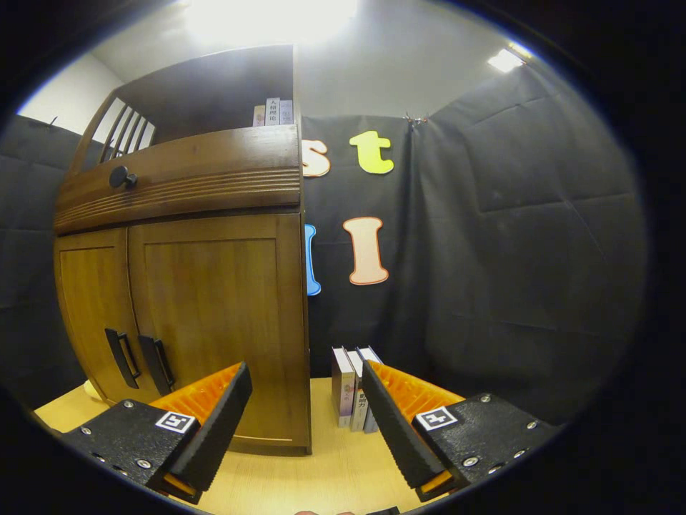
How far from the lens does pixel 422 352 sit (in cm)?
85.3

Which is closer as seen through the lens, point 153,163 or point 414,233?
point 153,163

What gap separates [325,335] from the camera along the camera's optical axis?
933 millimetres

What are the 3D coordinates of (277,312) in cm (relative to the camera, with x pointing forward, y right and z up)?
(28.7, -8.6, -8.3)

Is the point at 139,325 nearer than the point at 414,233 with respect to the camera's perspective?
Yes

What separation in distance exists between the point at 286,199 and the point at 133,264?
0.886 ft

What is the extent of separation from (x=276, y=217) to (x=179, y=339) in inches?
10.30

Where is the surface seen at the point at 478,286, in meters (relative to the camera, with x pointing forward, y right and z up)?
(0.631, 0.434, -0.098)

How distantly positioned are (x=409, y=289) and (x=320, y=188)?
61.0cm

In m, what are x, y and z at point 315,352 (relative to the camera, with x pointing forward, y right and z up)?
(0.920, -0.108, -0.471)

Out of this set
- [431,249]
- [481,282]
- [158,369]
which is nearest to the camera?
[158,369]

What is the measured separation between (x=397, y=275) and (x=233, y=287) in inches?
31.75

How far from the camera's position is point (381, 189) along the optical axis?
3.128 feet

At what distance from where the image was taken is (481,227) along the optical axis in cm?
63.1

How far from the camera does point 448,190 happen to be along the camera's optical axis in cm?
77.0

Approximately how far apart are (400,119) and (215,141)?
105.7 centimetres

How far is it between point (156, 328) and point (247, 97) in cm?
74.1

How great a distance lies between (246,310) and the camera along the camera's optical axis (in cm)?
28.1

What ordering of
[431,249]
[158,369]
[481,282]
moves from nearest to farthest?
[158,369] → [481,282] → [431,249]

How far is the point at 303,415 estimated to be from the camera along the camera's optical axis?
305 millimetres

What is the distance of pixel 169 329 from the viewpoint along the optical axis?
261 mm

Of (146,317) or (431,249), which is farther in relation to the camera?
(431,249)

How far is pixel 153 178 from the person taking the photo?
24.0cm
